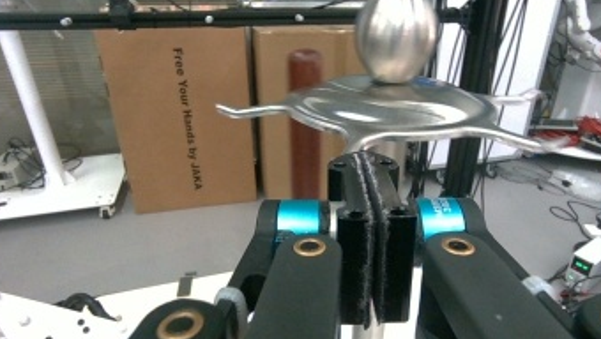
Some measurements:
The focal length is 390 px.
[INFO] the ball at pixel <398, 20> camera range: 0.14 metres
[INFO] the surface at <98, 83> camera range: 2.45 metres
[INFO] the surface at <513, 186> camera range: 2.21 metres
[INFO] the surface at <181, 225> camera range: 1.90 metres
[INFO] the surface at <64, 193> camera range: 2.06 metres
